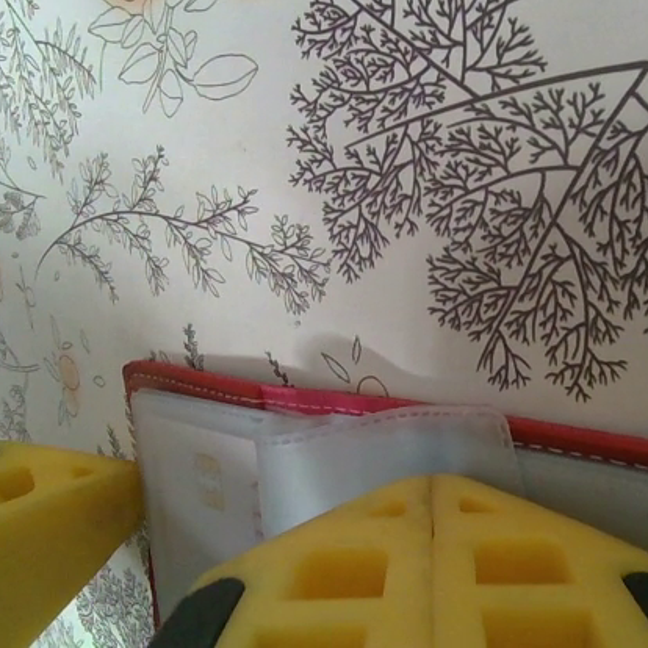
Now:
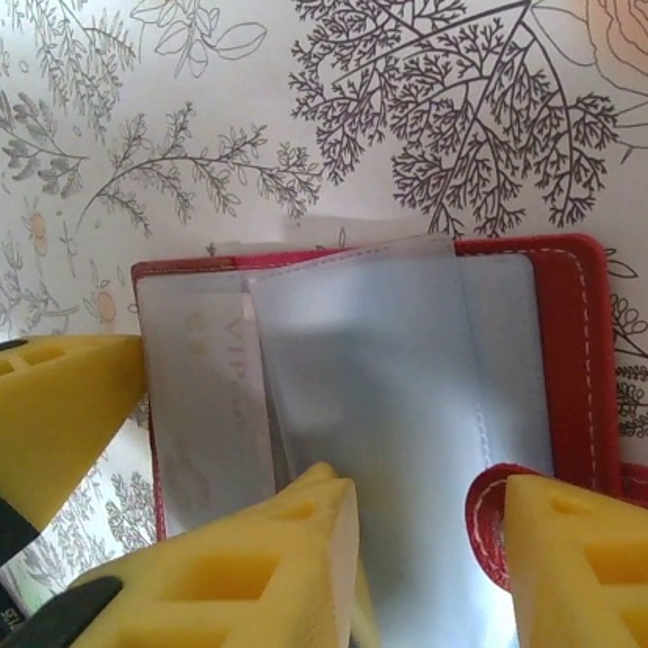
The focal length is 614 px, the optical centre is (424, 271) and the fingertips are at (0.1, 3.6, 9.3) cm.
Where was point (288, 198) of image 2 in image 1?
[286, 286]
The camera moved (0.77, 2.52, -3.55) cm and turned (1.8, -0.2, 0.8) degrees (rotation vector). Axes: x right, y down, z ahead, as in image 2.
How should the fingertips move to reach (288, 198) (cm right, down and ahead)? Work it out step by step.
Same point in image 1: (286, 286)
Lens distortion: small
With the camera's turn undone = (286, 286) rotated by (-1.8, 0.2, -0.8) degrees = (288, 307)
Parallax in y = 307 - 198 = 109 px
Pixels from centre = 307 - 271 = 36 px
Depth = (focal length * move down - pixels from centre * move ahead) / parallax = (614 * 2.52 - 36 * (-3.55)) / 109 = (1547.28 - (-127.8)) / 109 = 1675.08 / 109 = 15.4 cm
Right of the camera = (x - centre x) * depth / focal length = (288 - 424) * 15.4 / 614 = -3.4 cm
Down from the camera = (y - centre y) * depth / focal length = (198 - 271) * 15.4 / 614 = -1.8 cm
From the fingertips = (right, down, depth) - fingertips = (-3.4, -1.8, 15.4) - (0.1, 3.6, 9.3) = (-3.5, -5.4, 6.1) cm
If I closed now, would that point be between the fingertips? no
